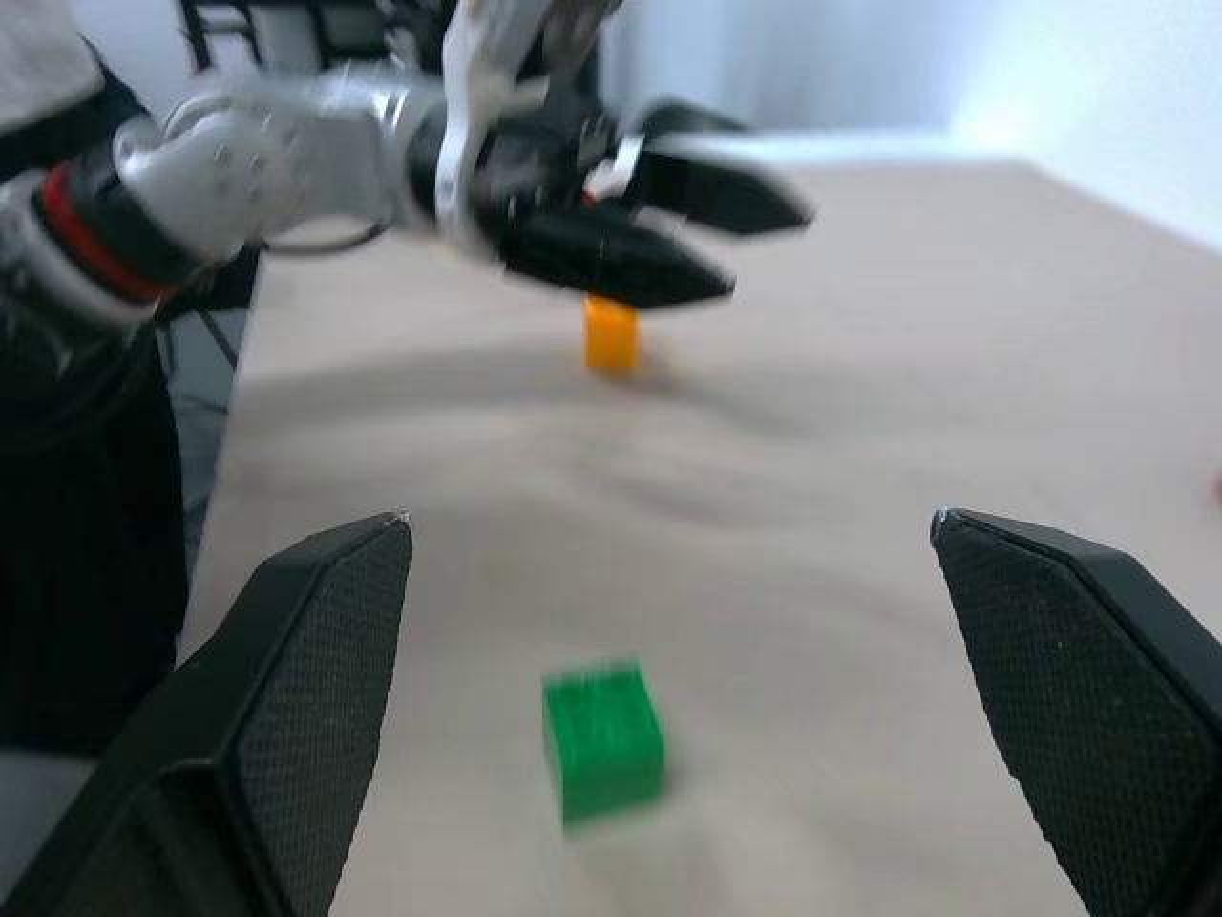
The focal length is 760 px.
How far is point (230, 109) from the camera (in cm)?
27.5
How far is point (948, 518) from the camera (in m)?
0.10
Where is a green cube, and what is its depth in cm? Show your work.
Location: (602, 742)
Edges: (592, 669), (619, 810)
Span in pixels = sqrt((619 - 592)^2 + (810 - 669)^2) = 144 px
Real span ≈ 4.2 cm
Distance = focal length * real span / span in pixels = 760 * 4.2 / 144 = 22.2 cm
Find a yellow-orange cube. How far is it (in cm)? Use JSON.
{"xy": [611, 333], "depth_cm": 41.2}
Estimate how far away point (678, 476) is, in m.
0.35
